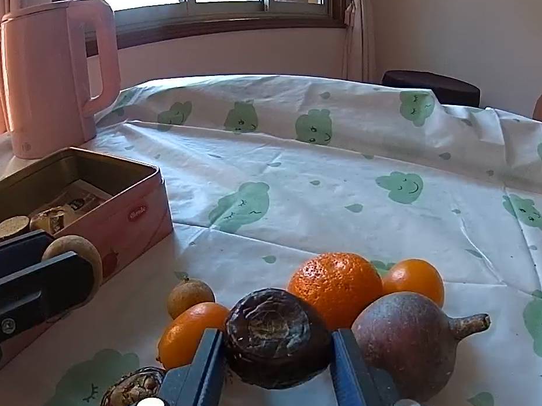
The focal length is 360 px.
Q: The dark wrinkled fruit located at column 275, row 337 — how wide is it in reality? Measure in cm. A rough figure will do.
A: About 3 cm
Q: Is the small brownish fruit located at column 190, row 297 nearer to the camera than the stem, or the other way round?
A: The stem
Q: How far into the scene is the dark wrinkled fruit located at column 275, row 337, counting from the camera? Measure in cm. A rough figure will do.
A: About 11 cm
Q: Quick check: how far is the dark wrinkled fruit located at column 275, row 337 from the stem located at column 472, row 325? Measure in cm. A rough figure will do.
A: About 8 cm
